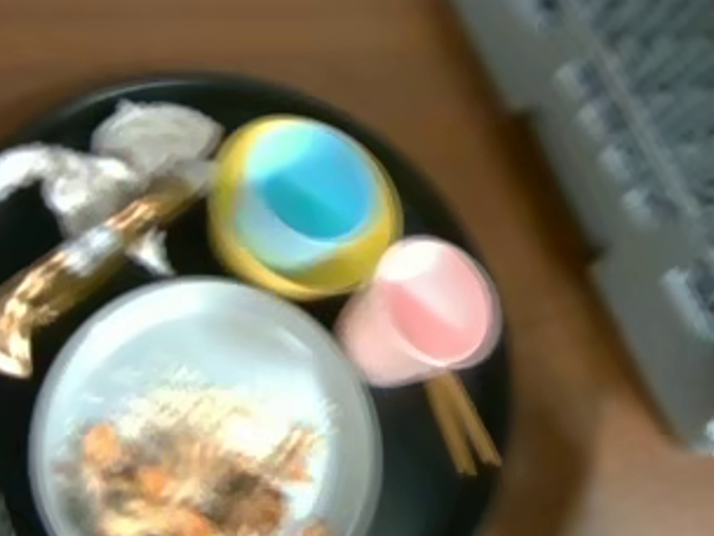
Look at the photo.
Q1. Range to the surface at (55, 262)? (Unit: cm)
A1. 40

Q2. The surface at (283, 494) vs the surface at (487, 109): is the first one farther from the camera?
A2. No

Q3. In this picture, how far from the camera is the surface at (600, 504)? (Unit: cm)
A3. 54

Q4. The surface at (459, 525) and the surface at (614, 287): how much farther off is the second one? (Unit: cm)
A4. 15

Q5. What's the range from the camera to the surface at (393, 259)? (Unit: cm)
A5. 44

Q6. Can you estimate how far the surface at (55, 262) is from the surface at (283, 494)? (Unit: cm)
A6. 17

